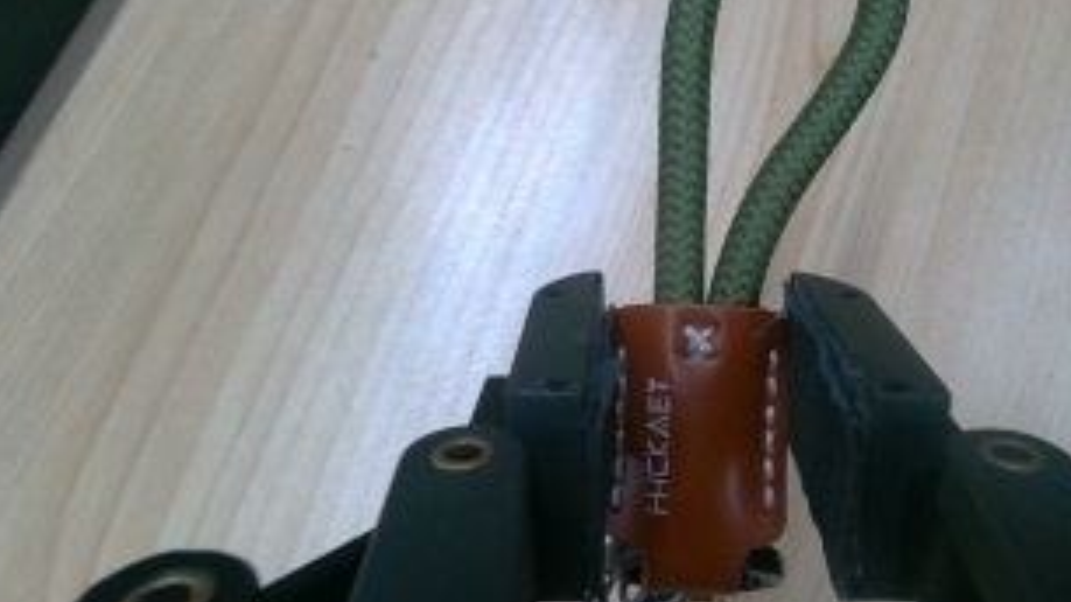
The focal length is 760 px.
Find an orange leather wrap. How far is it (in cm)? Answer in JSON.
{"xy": [694, 509], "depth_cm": 9.1}
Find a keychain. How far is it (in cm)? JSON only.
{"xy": [694, 558], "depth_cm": 9.1}
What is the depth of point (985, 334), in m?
0.184
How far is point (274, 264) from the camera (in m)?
0.182
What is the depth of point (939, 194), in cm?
19.1
